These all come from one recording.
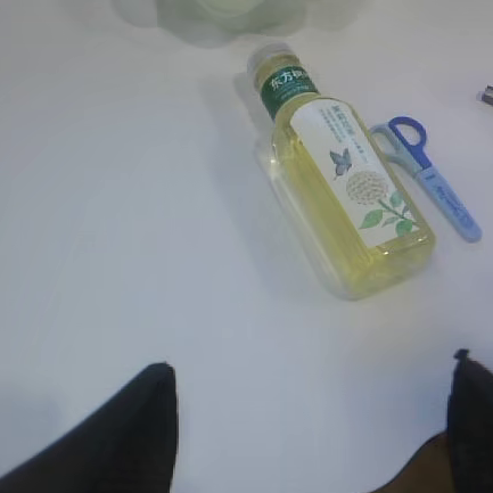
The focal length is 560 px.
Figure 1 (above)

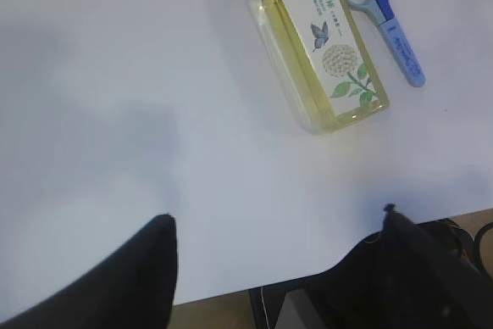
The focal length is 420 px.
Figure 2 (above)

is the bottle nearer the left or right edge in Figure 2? right
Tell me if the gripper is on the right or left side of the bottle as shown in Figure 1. left
